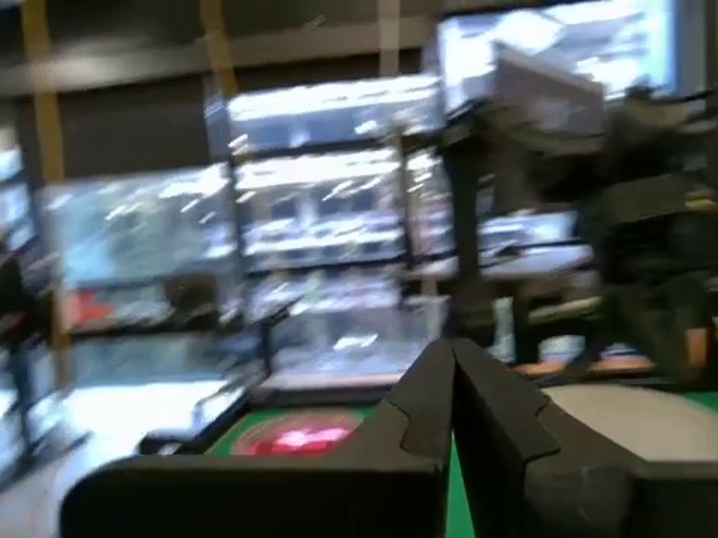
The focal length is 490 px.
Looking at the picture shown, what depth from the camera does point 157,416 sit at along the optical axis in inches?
116.72

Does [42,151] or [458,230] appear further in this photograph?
[42,151]

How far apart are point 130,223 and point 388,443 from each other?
350.8 centimetres

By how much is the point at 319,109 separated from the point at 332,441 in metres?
2.615

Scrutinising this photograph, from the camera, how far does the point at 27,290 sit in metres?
2.061

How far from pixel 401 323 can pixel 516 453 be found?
9.894 ft

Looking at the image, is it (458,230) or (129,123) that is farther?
(129,123)

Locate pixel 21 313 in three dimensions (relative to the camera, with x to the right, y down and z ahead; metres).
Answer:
(-1.348, 0.178, 2.055)

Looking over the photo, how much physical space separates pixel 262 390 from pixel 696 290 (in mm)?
683

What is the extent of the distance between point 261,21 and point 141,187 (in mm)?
1264

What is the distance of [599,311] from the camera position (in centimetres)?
36.8

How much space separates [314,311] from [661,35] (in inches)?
107.53

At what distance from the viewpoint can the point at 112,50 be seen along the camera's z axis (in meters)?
3.050

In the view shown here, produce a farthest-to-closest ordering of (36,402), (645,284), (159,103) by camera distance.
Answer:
1. (159,103)
2. (36,402)
3. (645,284)

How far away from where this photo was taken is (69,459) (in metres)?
2.552

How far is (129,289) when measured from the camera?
3300 millimetres

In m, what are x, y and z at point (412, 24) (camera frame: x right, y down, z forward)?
(0.317, -1.443, 2.842)

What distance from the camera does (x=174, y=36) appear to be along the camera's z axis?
2.989 metres

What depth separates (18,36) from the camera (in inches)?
123.38

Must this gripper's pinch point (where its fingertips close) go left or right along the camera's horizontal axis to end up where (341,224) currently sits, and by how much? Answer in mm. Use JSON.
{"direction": "left", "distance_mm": 120}

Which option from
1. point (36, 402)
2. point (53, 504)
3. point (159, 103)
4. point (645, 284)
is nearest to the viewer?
point (645, 284)

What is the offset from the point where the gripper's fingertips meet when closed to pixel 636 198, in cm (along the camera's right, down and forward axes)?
(18.9, -7.4, 23.9)

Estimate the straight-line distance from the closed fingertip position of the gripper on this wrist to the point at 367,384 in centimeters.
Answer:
72.8

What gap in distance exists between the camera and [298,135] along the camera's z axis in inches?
118.34

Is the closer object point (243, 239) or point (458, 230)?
point (458, 230)

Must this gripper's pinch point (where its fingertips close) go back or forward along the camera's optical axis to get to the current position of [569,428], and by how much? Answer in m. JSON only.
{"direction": "back", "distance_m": 0.045}

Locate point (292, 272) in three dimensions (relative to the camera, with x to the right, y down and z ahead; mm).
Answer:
(-414, 25, 3131)
